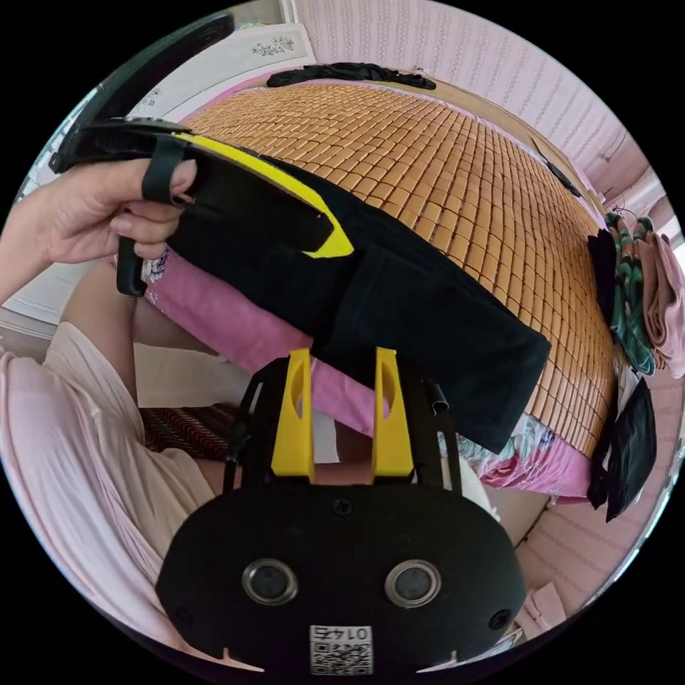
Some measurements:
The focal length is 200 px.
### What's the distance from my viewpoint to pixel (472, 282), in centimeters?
About 16.7 centimeters from the camera.

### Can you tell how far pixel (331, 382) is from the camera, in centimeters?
Depth: 17.3 centimeters.

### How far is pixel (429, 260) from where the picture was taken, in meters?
0.170 meters from the camera.

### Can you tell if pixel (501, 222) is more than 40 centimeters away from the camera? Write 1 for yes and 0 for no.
0

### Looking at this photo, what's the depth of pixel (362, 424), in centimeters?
Maybe 18.2 centimeters.

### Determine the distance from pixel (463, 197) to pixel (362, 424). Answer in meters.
Just about 0.309 meters.

